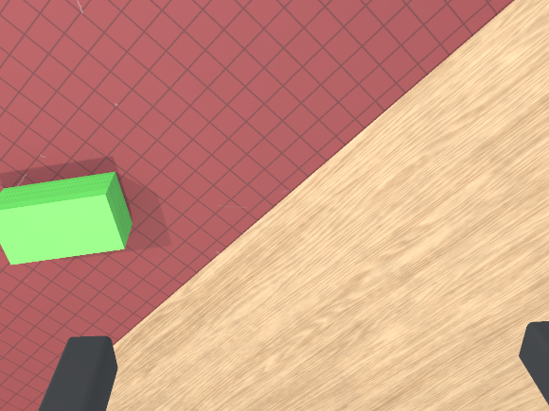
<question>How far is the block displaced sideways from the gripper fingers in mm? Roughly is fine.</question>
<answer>left: 115</answer>
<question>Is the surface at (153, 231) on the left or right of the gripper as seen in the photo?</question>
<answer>left</answer>
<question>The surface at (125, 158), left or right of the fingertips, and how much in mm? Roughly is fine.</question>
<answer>left: 82</answer>
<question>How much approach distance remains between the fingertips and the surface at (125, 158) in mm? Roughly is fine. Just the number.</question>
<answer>190</answer>
